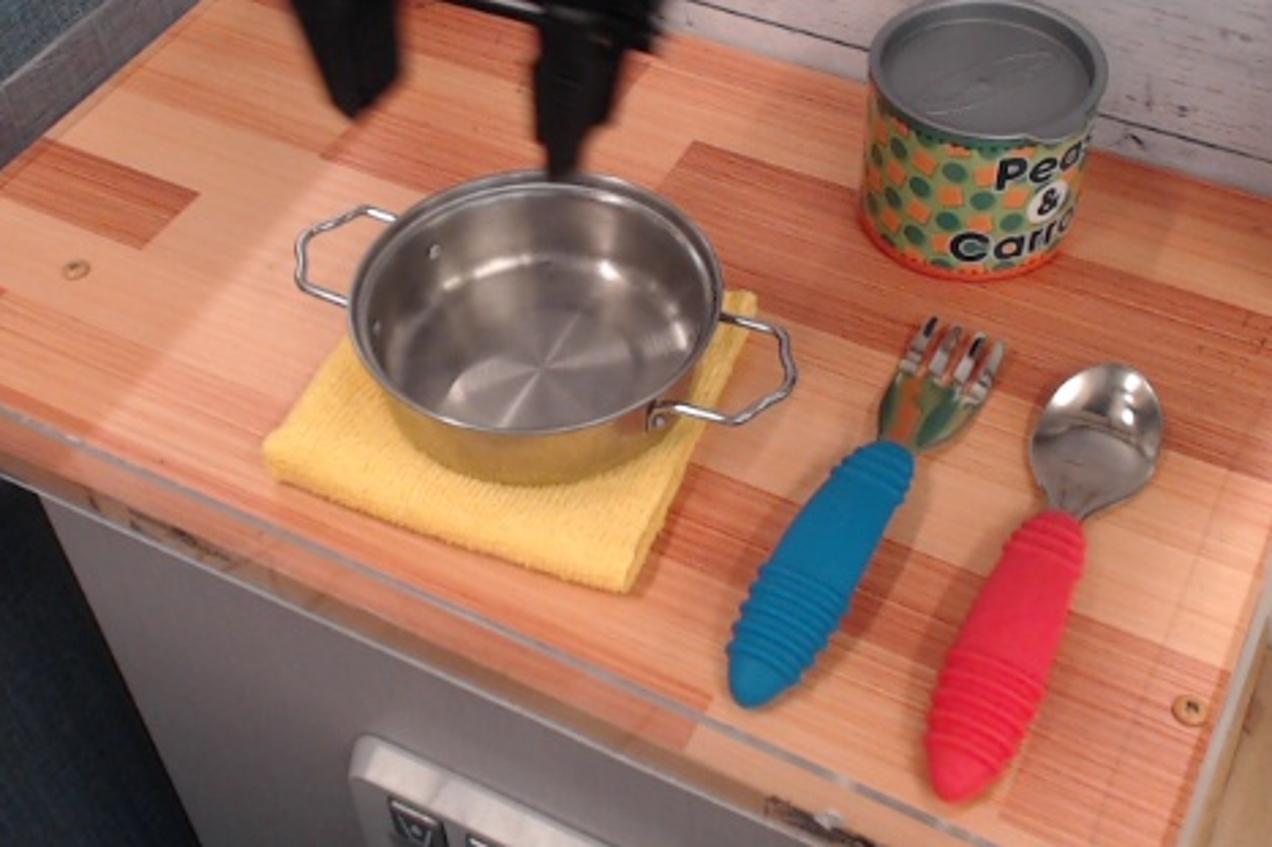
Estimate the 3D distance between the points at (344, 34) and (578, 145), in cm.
6.3
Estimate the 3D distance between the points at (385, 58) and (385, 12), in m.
0.01
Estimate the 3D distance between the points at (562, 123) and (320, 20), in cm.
6.2
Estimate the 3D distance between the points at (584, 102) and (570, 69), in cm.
1.0
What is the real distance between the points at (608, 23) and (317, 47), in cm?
7.5
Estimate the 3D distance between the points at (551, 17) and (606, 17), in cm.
1.3
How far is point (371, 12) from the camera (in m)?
0.40
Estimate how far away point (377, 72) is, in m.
0.42
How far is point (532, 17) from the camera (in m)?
0.36
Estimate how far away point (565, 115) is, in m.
0.38
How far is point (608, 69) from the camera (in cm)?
39.7
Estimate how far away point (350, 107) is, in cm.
40.7
